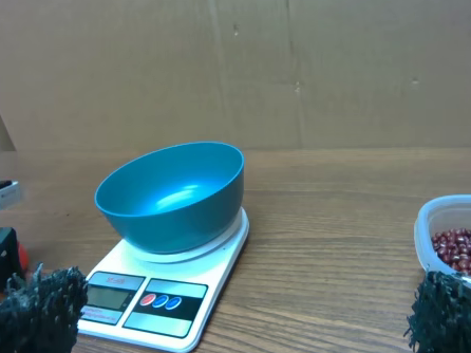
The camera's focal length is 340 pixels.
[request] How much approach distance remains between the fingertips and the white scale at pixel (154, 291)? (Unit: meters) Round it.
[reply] Roughly 0.18m ahead of the tips.
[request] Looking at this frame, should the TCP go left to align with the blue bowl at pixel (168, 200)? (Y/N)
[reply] Y.
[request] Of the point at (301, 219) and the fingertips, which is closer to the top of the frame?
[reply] The point at (301, 219) is nearer the top of the frame than the fingertips.
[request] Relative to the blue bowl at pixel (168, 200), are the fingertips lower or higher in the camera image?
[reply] The fingertips are lower in the camera image.
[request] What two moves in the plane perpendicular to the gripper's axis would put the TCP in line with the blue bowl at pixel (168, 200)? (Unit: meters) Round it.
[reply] Go 0.12m to the left and 0.17m down.
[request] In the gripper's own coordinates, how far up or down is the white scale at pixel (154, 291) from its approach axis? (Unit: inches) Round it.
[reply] Move the gripper 7in down.
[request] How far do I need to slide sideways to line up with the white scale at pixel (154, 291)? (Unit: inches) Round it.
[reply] Maybe 4in to the left.
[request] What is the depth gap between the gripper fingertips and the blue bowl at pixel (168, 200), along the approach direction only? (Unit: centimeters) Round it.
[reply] Approximately 32cm.
